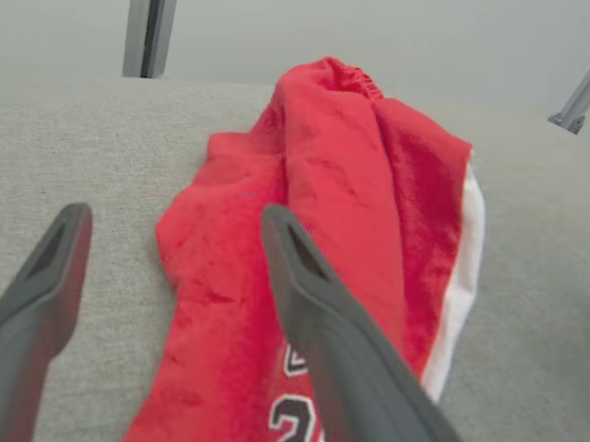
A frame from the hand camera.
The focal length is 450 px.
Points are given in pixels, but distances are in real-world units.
| spatial distance point column 440, row 42 to point column 193, row 364 | 882 mm |
| spatial distance point column 483, row 89 to point column 276, row 230 | 1044 mm |
| spatial distance point column 112, row 396 to point column 125, row 270 | 58 mm |
| point column 483, row 89 camera distance | 1023 mm |
| point column 440, row 42 depth value | 889 mm |
| point column 112, row 396 depth value | 153 mm |
| point column 125, row 270 camera range | 193 mm |
